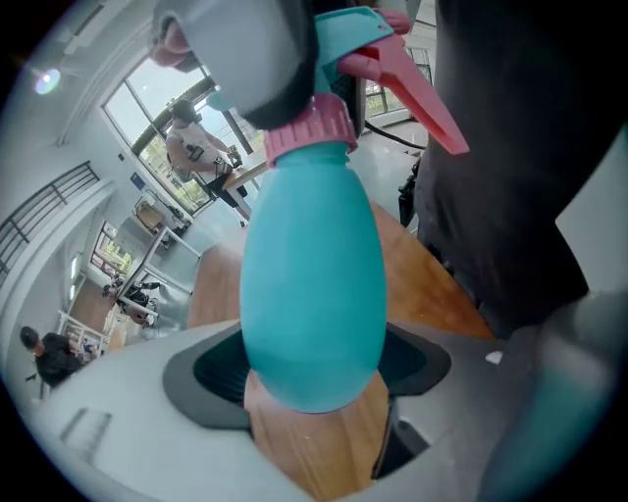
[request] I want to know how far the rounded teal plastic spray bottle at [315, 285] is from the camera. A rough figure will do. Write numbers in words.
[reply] Six centimetres
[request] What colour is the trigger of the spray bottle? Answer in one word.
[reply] Pink
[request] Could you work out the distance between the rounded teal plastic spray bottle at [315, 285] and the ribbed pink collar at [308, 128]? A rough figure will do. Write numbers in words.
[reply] Eight centimetres
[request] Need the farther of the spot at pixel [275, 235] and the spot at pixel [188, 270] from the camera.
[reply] The spot at pixel [188, 270]
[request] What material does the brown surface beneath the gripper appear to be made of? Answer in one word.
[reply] Wood
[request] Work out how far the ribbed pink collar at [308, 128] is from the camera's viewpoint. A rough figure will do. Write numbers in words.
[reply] Six centimetres
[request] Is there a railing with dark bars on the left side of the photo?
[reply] Yes, there is a dark-barred railing on the left side.
